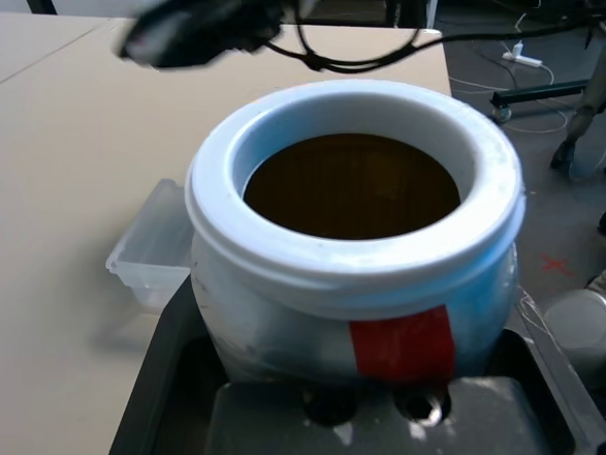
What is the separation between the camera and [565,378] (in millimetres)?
71

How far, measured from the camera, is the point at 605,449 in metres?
0.060

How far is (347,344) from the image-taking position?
0.200 ft

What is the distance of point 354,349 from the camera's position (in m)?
0.061

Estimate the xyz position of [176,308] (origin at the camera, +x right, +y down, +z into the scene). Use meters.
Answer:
(-0.027, 0.017, 0.087)

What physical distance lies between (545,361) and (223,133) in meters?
0.072

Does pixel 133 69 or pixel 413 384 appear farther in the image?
pixel 133 69

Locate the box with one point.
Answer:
(152, 256)

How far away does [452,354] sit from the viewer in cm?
6.4

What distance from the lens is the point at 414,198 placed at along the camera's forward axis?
8.8 centimetres

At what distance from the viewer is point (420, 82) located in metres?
0.574

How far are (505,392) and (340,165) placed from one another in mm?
54

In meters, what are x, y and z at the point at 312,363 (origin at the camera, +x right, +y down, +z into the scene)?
(0.002, 0.021, 0.064)

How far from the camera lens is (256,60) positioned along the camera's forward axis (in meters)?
0.600

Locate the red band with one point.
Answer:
(400, 345)

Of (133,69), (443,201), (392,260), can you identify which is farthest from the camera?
(133,69)

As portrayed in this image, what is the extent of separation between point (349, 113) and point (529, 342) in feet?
0.185

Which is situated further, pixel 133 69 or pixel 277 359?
pixel 133 69
